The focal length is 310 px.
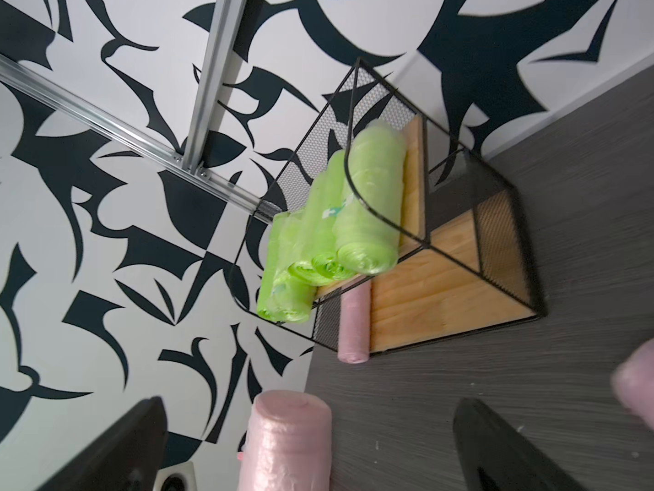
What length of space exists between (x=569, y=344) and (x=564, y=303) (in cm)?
3.6

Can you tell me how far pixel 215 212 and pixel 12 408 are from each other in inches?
18.08

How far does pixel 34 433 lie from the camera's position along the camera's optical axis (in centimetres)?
47.0

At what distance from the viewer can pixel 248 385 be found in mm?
655

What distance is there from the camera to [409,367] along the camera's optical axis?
1.415 ft

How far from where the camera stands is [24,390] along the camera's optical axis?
476 mm

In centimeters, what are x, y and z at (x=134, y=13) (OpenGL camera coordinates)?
(-28.7, 32.1, -43.7)

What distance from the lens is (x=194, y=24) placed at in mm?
429

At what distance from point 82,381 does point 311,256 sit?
1.632ft

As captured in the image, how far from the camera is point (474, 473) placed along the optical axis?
0.092 meters

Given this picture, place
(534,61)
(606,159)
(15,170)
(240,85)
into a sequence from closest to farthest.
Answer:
(606,159) → (534,61) → (240,85) → (15,170)

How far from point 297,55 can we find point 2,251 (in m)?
0.583

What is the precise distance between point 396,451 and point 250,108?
53.6cm

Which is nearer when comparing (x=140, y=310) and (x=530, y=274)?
(x=530, y=274)

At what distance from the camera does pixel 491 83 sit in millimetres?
404

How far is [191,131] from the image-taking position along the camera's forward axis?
563 millimetres

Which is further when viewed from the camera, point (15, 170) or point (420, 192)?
point (15, 170)

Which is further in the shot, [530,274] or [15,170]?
[15,170]

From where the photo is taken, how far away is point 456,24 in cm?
36.2

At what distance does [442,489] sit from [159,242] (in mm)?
614

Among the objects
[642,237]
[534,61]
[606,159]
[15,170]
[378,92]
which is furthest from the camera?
[15,170]

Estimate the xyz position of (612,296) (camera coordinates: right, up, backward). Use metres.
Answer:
(0.240, -0.039, -0.271)

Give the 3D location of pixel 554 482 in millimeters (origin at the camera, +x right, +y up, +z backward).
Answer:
(47, -46, -67)
